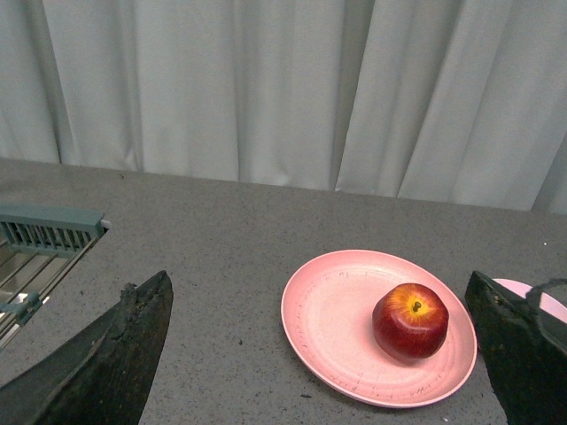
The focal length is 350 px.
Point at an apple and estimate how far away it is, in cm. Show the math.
Location: (410, 318)
Edges: (384, 350), (437, 296)
Size in the image = sqrt((437 - 384)^2 + (350 - 296)^2) = 76 px
Real size: about 8.2 cm
Distance = focal length * real size / size in the image = 350 * 8.2 / 76 = 37.8 cm
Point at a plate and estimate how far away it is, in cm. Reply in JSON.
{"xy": [331, 296], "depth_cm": 47.6}
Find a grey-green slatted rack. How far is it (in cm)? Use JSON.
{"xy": [44, 239], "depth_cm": 63.8}
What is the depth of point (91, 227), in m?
0.600
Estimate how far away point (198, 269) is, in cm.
51.7
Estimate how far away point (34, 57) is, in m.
0.670
